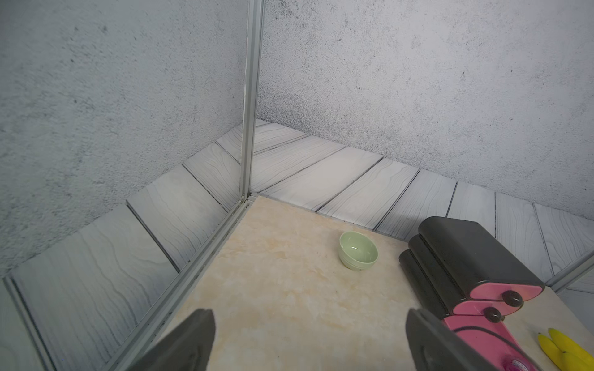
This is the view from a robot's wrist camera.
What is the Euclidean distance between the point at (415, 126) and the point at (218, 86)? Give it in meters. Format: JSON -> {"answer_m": 0.514}
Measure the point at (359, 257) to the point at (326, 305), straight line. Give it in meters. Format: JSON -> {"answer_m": 0.175}
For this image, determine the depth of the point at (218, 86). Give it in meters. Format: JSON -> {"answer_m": 0.456}
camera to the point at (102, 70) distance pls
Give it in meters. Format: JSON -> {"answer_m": 0.235}
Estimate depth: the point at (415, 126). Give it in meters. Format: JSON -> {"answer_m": 0.575}
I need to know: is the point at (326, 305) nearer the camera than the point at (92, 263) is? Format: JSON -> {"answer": false}
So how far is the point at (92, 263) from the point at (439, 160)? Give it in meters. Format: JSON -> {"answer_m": 0.786}
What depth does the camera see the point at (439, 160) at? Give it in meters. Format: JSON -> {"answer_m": 0.612}
